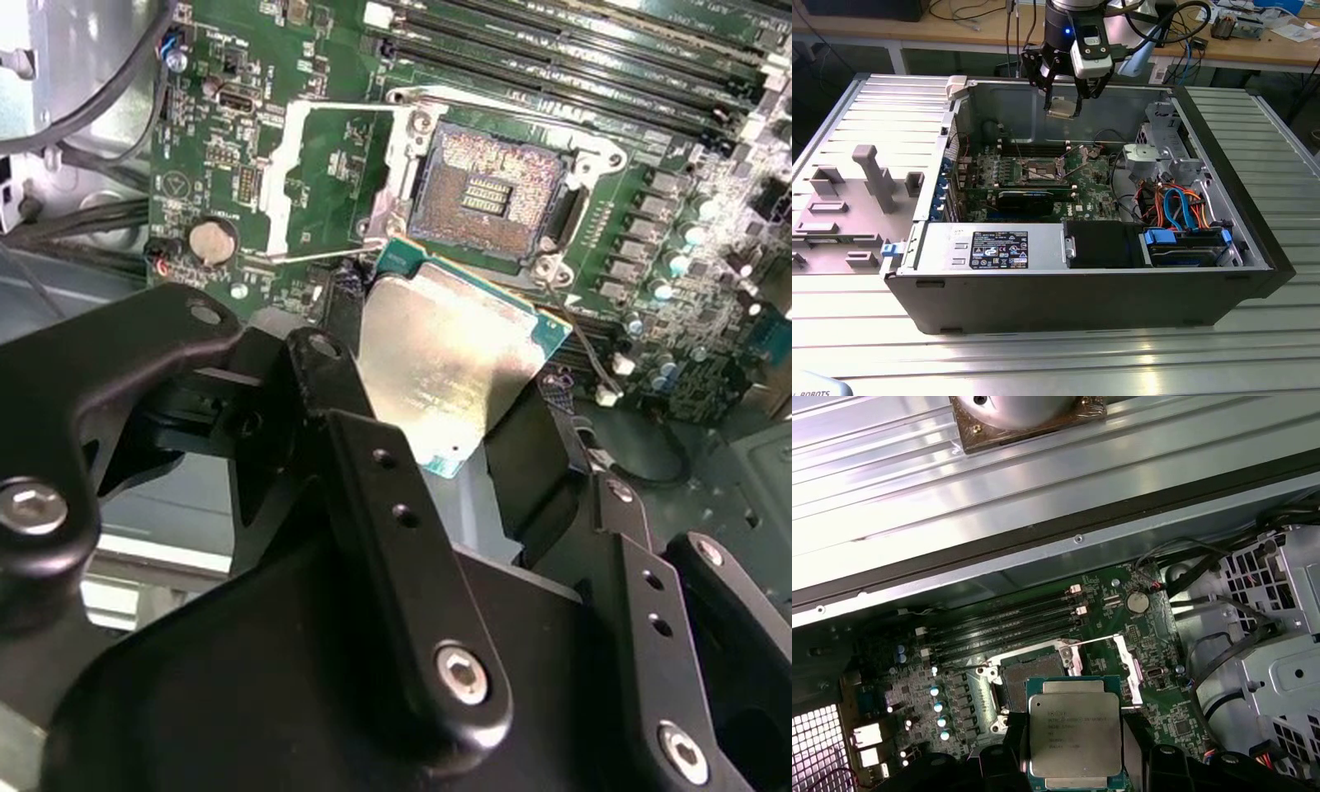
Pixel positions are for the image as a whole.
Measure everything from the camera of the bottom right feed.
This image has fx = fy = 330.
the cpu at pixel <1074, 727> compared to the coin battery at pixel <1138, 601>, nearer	the cpu
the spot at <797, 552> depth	336 mm
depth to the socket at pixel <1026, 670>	305 mm
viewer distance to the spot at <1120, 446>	336 mm
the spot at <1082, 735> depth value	149 mm
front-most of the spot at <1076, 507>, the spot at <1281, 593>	the spot at <1281, 593>
